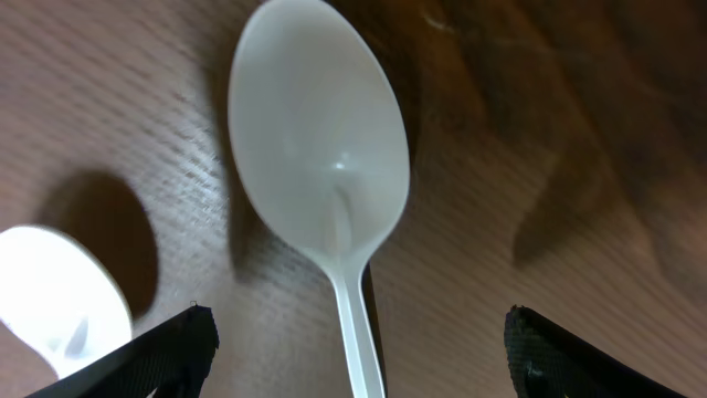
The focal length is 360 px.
Measure the straight-line distance from point (149, 265) to point (391, 100). Give it in cm.
Answer: Approx. 8.8 cm.
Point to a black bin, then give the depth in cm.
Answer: Not found.
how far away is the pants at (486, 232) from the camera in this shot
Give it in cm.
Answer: Pants not visible.
Locate a spoon with one point.
Answer: (320, 166)
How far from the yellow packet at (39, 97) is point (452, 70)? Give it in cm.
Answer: Not in the image.
Say the depth of point (343, 327). Give it in cm.
Answer: Approx. 11.5 cm.
